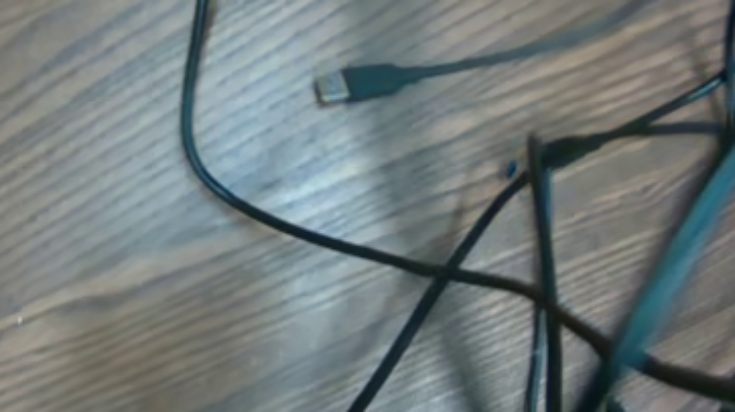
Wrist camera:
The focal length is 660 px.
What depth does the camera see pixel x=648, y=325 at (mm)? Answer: 326 mm
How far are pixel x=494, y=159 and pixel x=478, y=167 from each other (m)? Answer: 0.009 m
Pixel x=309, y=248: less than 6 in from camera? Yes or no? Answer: no
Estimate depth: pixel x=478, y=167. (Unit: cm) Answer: 31.7 cm
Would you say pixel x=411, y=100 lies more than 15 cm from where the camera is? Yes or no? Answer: yes
